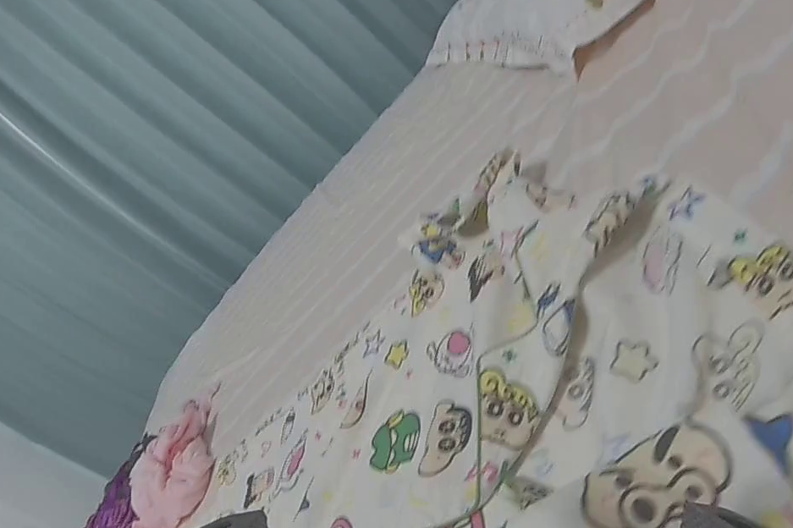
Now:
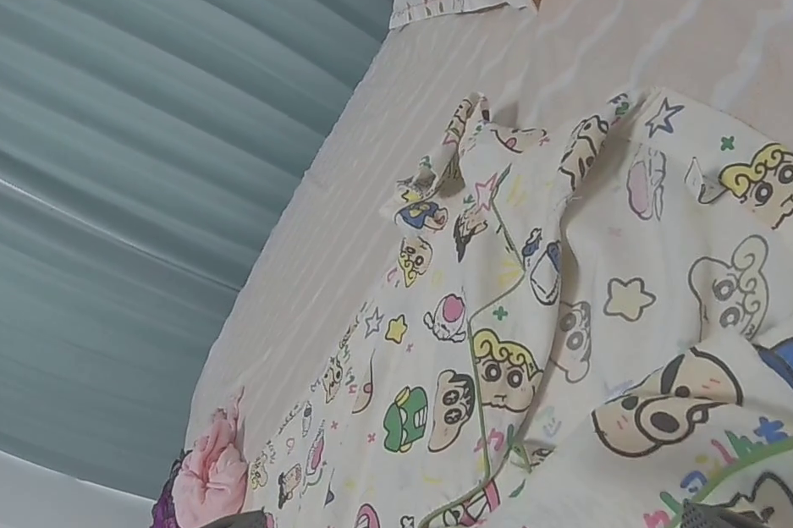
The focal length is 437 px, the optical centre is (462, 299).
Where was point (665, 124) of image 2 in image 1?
[686, 210]
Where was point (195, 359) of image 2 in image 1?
[170, 345]
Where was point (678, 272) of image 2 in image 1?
[682, 344]
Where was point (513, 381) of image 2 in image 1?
[513, 420]
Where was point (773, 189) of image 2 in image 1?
[774, 283]
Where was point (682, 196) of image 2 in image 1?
[693, 277]
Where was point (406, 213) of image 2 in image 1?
[424, 246]
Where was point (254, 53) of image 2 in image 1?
[289, 59]
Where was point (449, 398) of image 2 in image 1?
[445, 427]
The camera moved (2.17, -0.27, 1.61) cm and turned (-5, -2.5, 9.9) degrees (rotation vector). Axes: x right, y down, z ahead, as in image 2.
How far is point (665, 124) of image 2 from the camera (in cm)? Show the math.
In image 1: (686, 210)
Lens distortion: too large to triangulate
Depth ≈ 20.4 cm
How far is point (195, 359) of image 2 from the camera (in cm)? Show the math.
In image 1: (170, 345)
Lens distortion: too large to triangulate
Depth ≈ 180.2 cm
